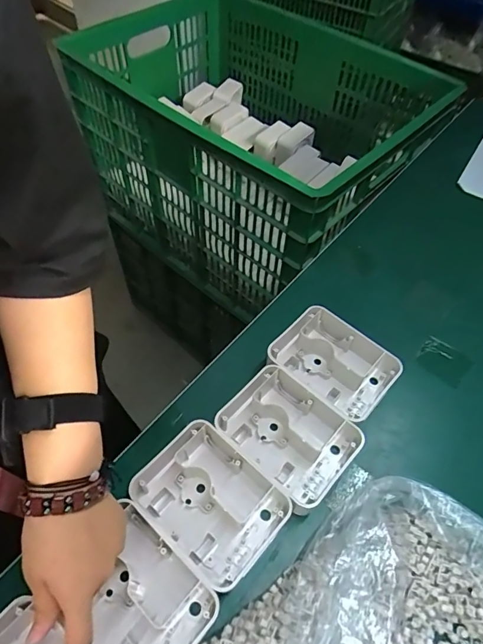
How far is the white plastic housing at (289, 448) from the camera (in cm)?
44.6
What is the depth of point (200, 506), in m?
0.384
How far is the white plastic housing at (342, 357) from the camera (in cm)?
49.1
